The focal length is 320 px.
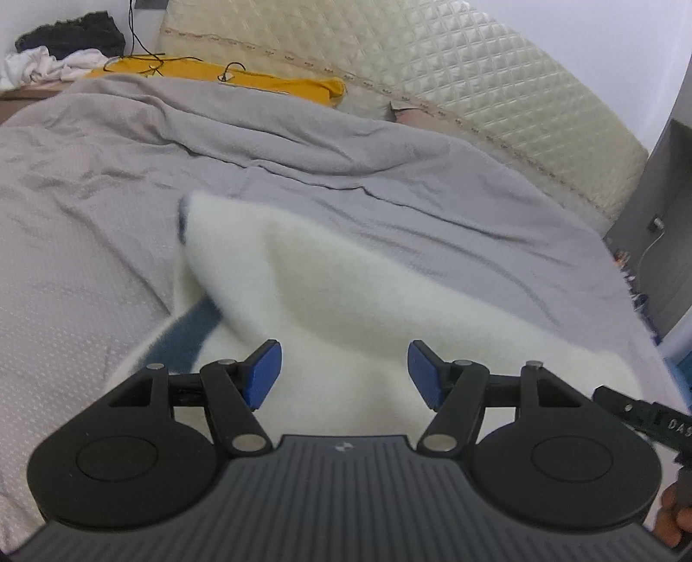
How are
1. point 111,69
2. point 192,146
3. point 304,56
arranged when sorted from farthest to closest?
point 304,56 → point 111,69 → point 192,146

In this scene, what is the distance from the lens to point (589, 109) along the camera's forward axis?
2.531 ft

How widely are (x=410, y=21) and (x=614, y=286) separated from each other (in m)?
0.950

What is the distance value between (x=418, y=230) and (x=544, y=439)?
465mm

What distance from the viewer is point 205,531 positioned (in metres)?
0.035

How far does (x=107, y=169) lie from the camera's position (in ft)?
1.074

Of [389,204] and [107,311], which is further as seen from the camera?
[389,204]

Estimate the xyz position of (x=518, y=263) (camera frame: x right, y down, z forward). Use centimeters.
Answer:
(33.5, -1.9, 57.0)

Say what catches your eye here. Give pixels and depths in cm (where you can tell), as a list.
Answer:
- garment (346, 276)
- dark blue band (183, 335)
- headboard (454, 73): 76.9 cm
- yellow cloth (241, 80)
- bed (86, 225): 25.0 cm

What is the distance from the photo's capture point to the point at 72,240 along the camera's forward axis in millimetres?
233

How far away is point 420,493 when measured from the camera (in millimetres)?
45

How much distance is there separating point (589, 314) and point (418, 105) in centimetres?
70.6

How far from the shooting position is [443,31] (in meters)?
0.699

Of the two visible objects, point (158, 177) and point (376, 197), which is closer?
point (158, 177)

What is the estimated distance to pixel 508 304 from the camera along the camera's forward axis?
0.451 metres

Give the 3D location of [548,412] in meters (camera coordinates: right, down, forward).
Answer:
(0.049, 0.034, 0.062)

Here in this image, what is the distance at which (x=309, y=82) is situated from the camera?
0.729m

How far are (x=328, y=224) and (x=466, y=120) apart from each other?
26.76 inches
